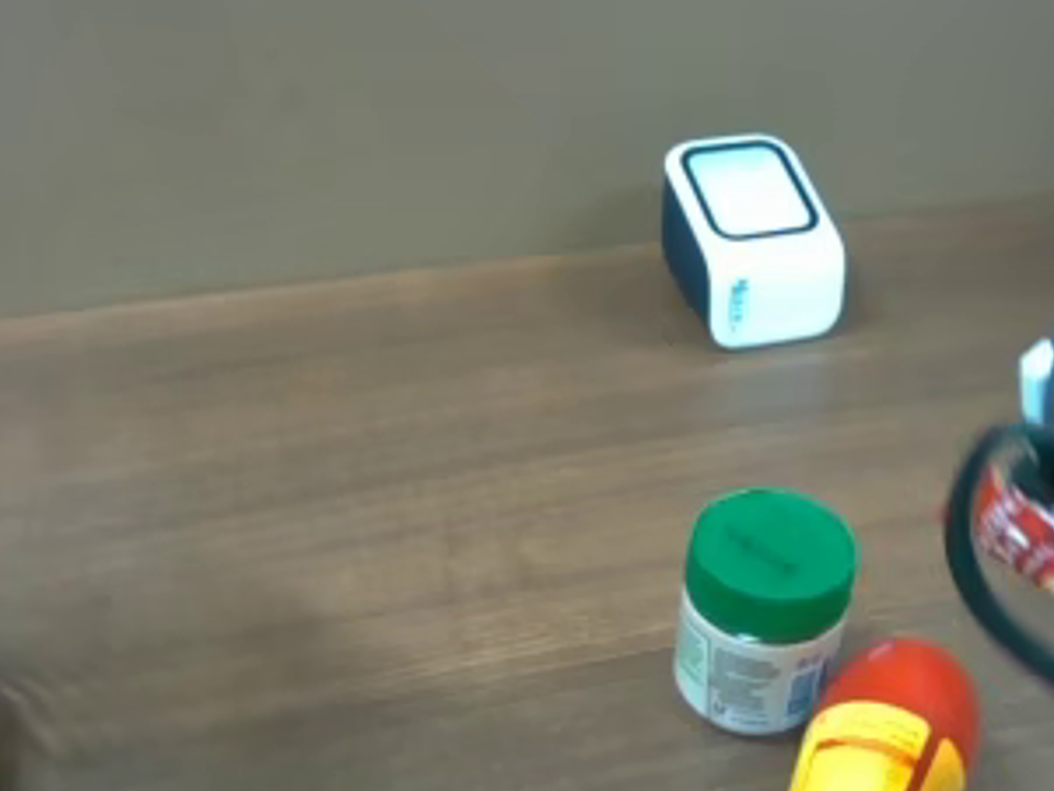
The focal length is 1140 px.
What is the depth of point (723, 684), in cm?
46.4
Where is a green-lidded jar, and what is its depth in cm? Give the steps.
Pixel: (775, 544)
Endpoints: (730, 729), (789, 492)
Size in pixels = sqrt((789 - 730)^2 + (729 - 492)^2) = 244 px
Real size ≈ 10.2 cm
Depth = focal length * real size / size in pixels = 1140 * 10.2 / 244 = 47.7 cm
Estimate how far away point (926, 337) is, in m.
0.720
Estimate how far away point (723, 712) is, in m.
0.475
